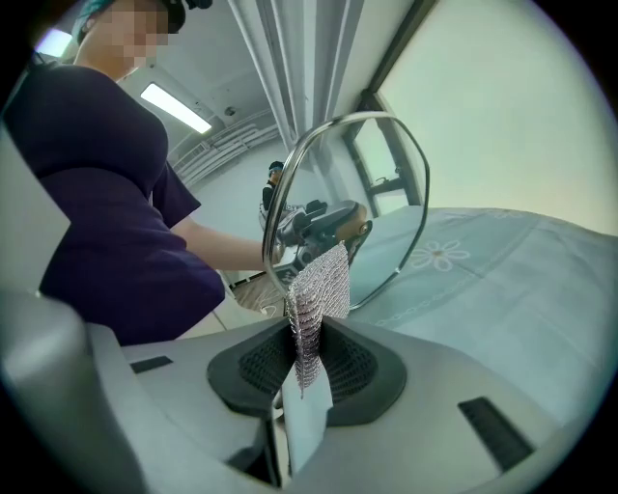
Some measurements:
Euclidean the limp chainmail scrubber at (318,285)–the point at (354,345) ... 4.3 cm
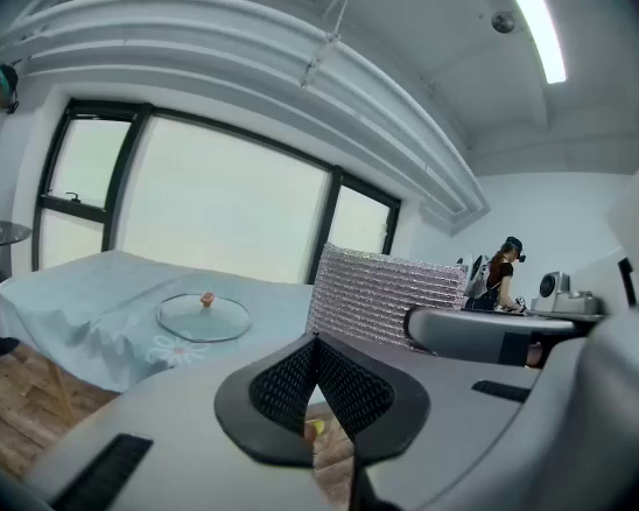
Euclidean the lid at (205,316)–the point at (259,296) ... 32.3 cm
